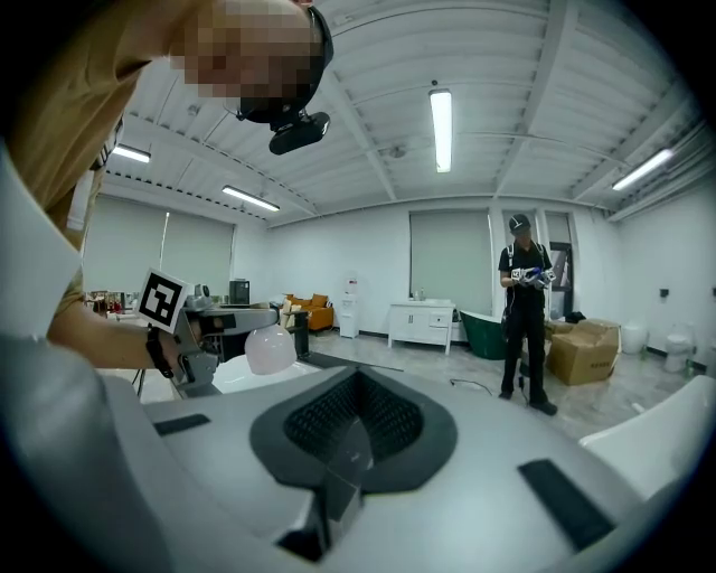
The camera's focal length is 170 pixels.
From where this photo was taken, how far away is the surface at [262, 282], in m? Around 4.432 m.
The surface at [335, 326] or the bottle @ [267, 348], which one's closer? The bottle @ [267, 348] is the nearer one.
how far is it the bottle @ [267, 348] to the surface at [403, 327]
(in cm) Approximately 257.1 cm.
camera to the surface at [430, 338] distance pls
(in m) Approximately 2.395 m.
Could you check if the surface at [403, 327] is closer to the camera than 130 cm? No
